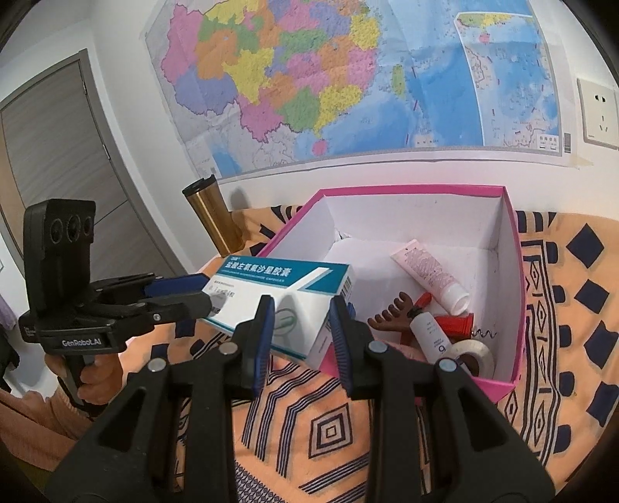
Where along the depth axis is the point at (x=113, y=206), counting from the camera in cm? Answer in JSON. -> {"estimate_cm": 104.4}
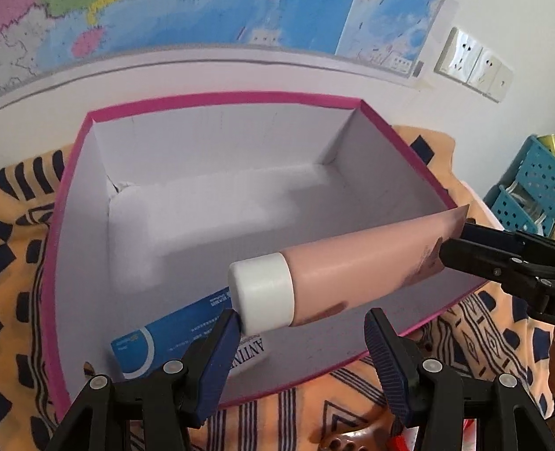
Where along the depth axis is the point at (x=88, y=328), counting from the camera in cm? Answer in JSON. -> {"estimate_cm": 13.3}
